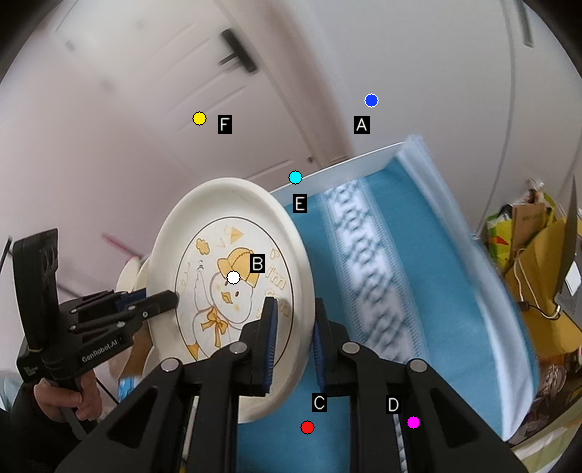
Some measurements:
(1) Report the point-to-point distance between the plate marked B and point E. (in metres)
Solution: approx. 1.372 meters
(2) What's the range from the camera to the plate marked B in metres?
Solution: approx. 0.157 meters
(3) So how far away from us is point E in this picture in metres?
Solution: approx. 1.437 meters
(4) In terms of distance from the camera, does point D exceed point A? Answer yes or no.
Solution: no
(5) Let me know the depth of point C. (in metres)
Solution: approx. 0.185 meters
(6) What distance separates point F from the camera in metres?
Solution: approx. 0.996 meters
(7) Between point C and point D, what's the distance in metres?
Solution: approx. 0.201 meters
